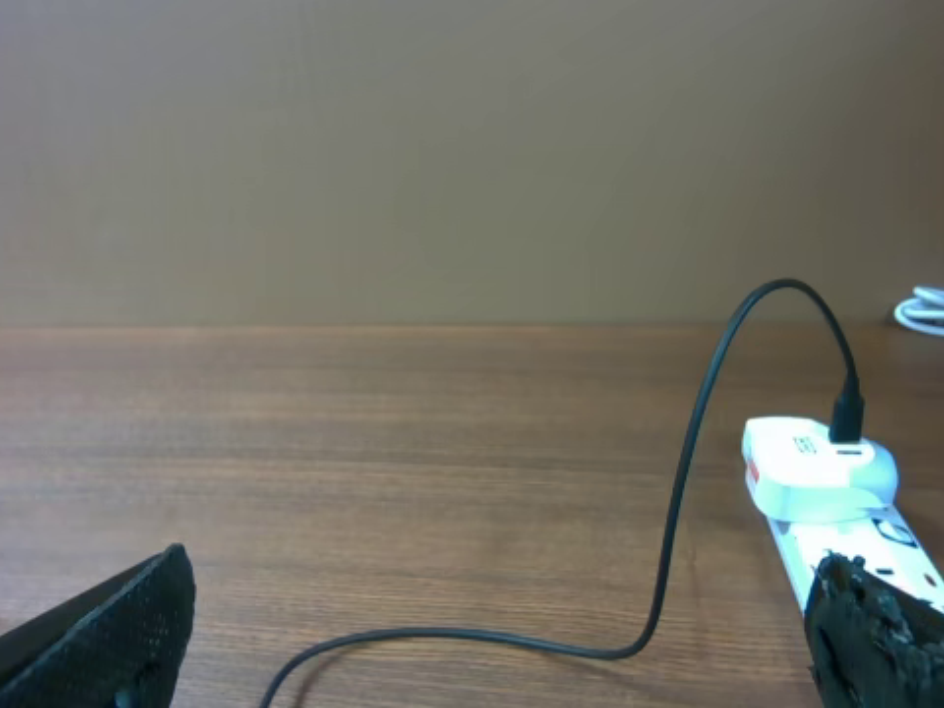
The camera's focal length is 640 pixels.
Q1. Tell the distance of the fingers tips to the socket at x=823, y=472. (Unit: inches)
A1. 10.9 inches.

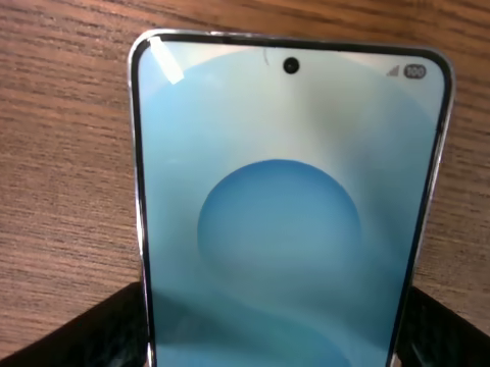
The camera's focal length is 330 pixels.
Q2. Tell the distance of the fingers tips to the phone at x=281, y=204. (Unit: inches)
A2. 1.3 inches.

